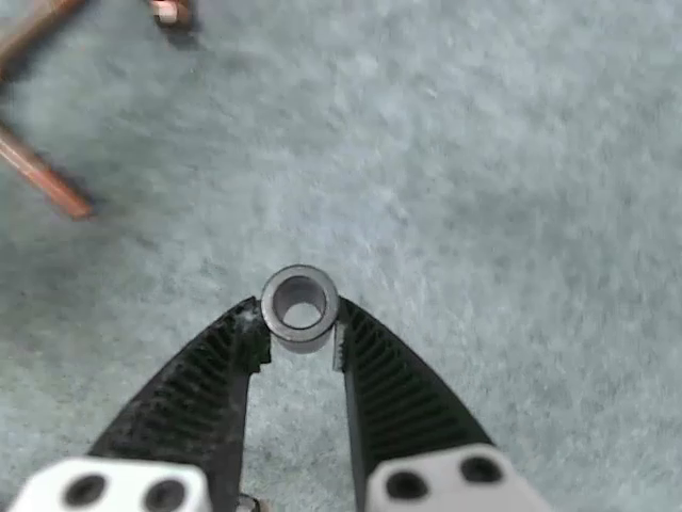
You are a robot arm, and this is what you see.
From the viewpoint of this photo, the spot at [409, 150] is 237 mm away.
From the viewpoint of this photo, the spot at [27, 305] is 232 mm away.
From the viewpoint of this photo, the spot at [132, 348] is 240 mm away.
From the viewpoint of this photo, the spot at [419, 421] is 91 mm away.
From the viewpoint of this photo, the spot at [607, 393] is 274 mm away.
